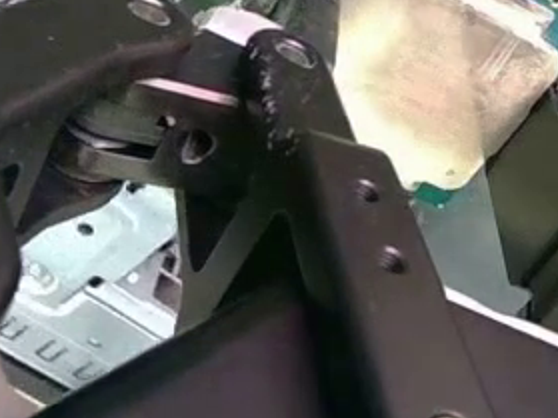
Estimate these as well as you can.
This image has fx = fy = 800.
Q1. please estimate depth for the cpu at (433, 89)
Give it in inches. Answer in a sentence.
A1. From the viewpoint of this photo, the cpu at (433, 89) is 6 inches away.

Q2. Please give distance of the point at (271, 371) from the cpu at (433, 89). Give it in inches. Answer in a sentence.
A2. The point at (271, 371) and the cpu at (433, 89) are 3 inches apart.

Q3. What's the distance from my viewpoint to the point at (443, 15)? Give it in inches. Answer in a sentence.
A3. Looking through the camera, the point at (443, 15) is about 5 inches away.

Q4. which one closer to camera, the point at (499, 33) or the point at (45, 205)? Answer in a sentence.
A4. The point at (499, 33) and the point at (45, 205) differ in depth, and the closer of them is the point at (45, 205).

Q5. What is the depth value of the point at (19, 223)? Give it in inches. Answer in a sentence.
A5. From the viewpoint of this photo, the point at (19, 223) is 4 inches away.

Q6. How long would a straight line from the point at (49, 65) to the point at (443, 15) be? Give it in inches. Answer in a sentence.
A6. The distance separating the point at (49, 65) and the point at (443, 15) is roughly 3 inches.

